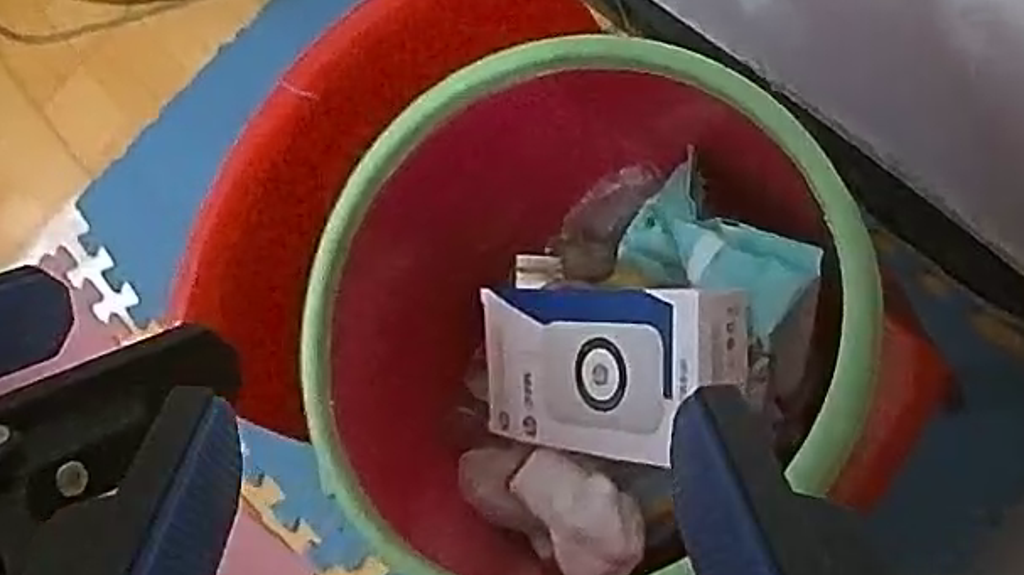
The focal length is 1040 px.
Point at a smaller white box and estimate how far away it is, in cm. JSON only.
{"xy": [591, 370], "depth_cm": 44.7}
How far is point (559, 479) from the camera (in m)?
0.46
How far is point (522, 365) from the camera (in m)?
0.49
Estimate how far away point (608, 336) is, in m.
0.44
